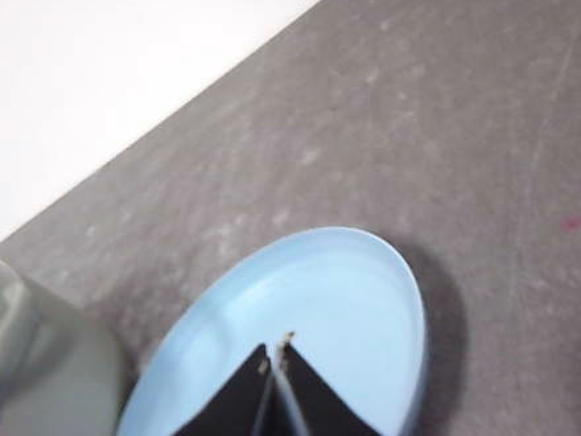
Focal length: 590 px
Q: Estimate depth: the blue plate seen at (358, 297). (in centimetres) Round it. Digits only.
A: 32
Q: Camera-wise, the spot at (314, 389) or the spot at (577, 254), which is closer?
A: spot at (314, 389)
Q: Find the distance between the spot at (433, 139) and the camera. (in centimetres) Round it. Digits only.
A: 38
